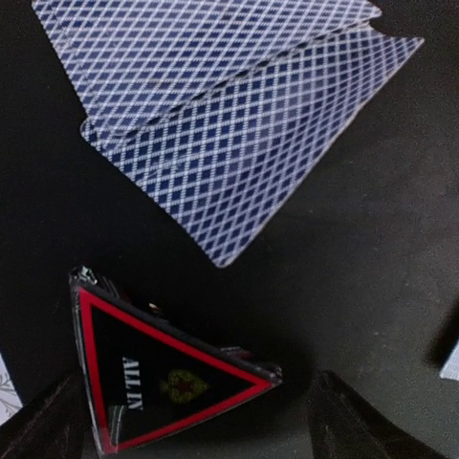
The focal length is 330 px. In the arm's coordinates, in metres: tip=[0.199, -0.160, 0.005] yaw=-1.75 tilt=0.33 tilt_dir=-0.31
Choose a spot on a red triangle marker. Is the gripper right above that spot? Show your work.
Red triangle marker: at (166, 379)
Where the gripper would land: (197, 390)
Gap right in the image ~ -0.009 m
Gap up in the image ~ 0.011 m
Image right, in the arm's axes = (cos(yaw), sin(yaw)) = (cos(-1.75), sin(-1.75)) = (-0.178, -0.984)
Image up, in the arm's axes = (-sin(yaw), cos(yaw)) = (0.984, -0.178)
Move = gap right * image right + gap up * image up = -0.009 * (-0.178, -0.984) + 0.011 * (0.984, -0.178) = (0.012, 0.007) m
Target = tip + move = (0.199, -0.160) + (0.012, 0.007) = (0.211, -0.153) m
Distance to move = sqrt(0.012**2 + 0.007**2) = 0.014 m
Lined up (within 0.02 m)? 0.014 < 0.02, so yes
